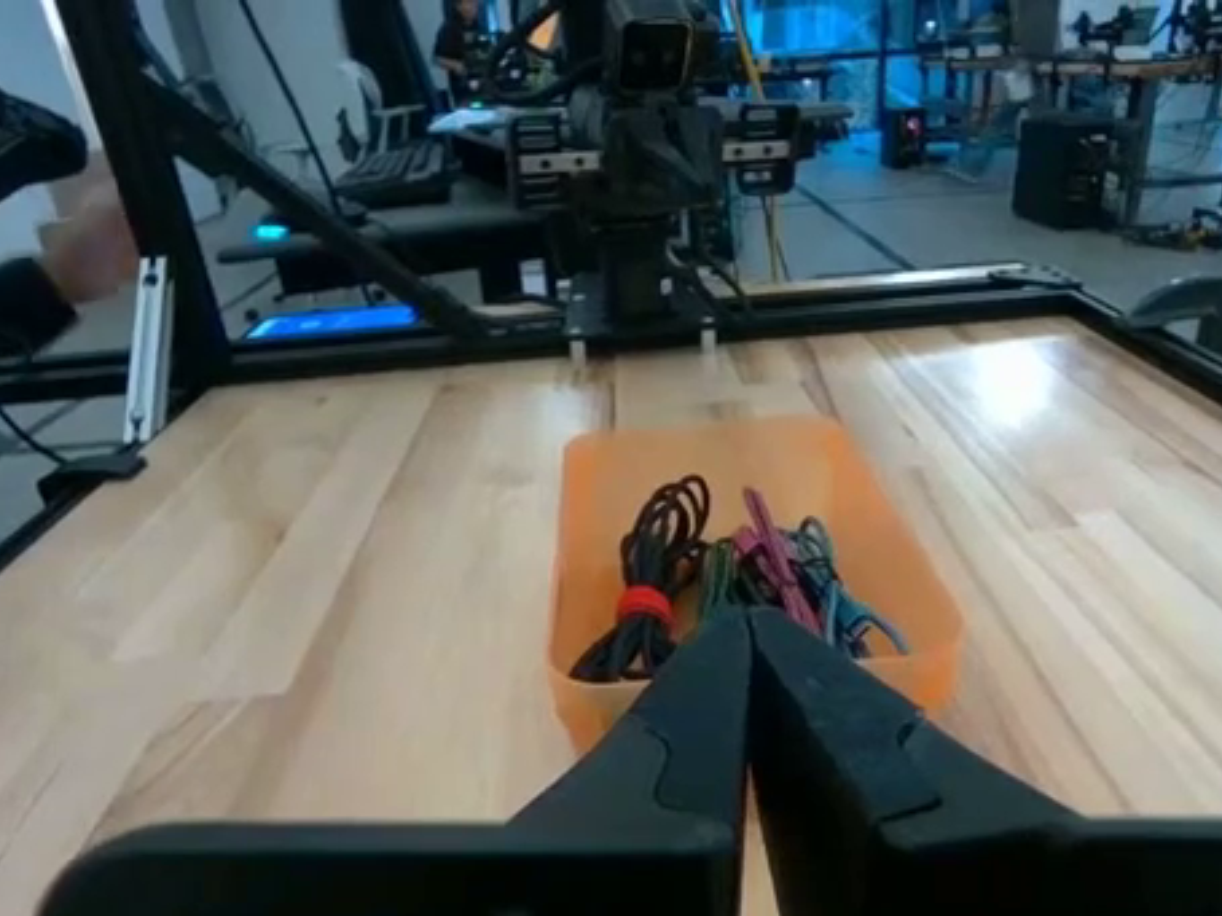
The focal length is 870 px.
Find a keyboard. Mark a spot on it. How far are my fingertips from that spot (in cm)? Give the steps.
Where the fingertips would meet: at (753, 639), depth: about 10.9 cm
Keyboard: at (404, 175), depth: about 110.9 cm
Ahead = object depth - fingertip depth = 110.9 - 10.9 = 100.0 cm
Right of the fingertips: about -34.8 cm
Down from the fingertips: about -42.1 cm
Distance = sqrt(ahead^2 + right^2 + down^2) = sqrt(100.0^2 + (-34.8)^2 + (-42.1)^2) = 113.9 cm
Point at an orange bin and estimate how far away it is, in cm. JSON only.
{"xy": [788, 455], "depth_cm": 41.4}
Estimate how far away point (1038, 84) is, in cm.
542.2
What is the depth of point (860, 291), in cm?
77.4
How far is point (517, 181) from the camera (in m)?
0.507
